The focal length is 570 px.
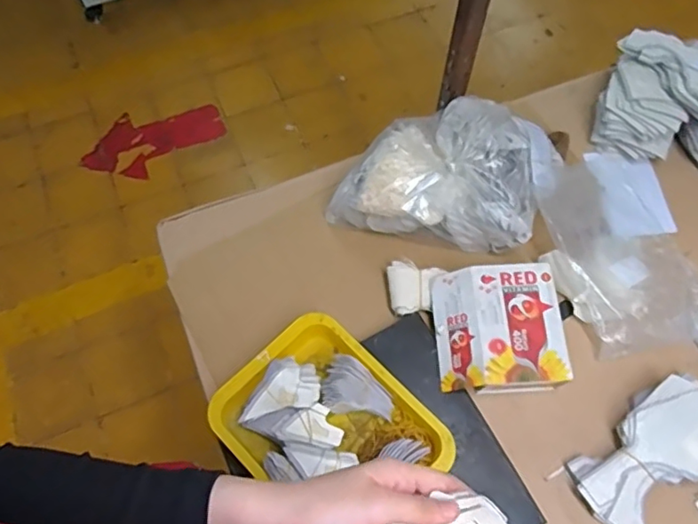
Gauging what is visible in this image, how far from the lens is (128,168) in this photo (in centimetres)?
164.2

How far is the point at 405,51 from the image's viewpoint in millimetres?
1798

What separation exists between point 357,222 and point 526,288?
245 millimetres

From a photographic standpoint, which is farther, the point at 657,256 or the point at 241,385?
the point at 657,256

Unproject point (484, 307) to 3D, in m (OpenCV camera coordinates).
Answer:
(0.171, 0.058, 0.724)

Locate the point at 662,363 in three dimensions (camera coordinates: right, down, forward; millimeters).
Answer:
(402, 130, 733)

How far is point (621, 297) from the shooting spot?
0.770 meters

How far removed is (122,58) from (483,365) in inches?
59.95

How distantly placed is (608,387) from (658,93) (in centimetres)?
42.0

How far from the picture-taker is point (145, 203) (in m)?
1.612

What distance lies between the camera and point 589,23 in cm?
190.2

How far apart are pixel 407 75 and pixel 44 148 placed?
1089 mm

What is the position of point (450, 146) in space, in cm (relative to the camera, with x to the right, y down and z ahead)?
(13.7, -15.6, 77.0)

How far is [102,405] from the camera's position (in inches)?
55.88

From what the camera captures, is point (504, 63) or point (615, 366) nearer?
point (615, 366)

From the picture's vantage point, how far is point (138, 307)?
4.896 ft

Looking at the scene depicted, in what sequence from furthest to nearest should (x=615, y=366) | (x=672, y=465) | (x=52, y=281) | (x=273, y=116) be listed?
(x=273, y=116) > (x=52, y=281) > (x=615, y=366) > (x=672, y=465)

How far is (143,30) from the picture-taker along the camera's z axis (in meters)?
1.743

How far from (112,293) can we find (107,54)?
2.405 ft

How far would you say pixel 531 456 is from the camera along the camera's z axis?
71.8 centimetres

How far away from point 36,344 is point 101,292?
7.90 inches

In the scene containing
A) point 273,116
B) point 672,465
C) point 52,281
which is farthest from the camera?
point 273,116

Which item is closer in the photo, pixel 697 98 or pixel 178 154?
pixel 697 98
